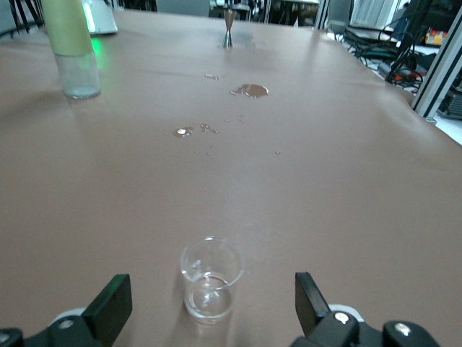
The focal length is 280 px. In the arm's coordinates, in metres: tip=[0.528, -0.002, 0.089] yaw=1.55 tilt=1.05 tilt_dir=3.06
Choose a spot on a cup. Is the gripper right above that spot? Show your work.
Cup: pixel (209, 279)
Spot straight below the gripper: (206, 346)
Error right in the picture ≈ 0.000 m
Error up in the picture ≈ 0.060 m
Picture right, in the arm's axes = (cos(yaw), sin(yaw)) = (cos(1.55), sin(1.55)) = (0.021, 1.000)
Picture up, in the arm's axes = (-sin(yaw), cos(yaw)) = (-1.000, 0.021)
Move = error right * picture right + error up * picture up = 0.000 * (0.021, 1.000) + 0.060 * (-1.000, 0.021) = (-0.060, 0.001) m
New position = tip + move = (0.528, -0.002) + (-0.060, 0.001) = (0.468, -0.001) m
Distance to move = sqrt((-0.060)^2 + 0.001^2) = 0.060 m
Lined up (within 0.02 m)? 0.060 >= 0.02, so no
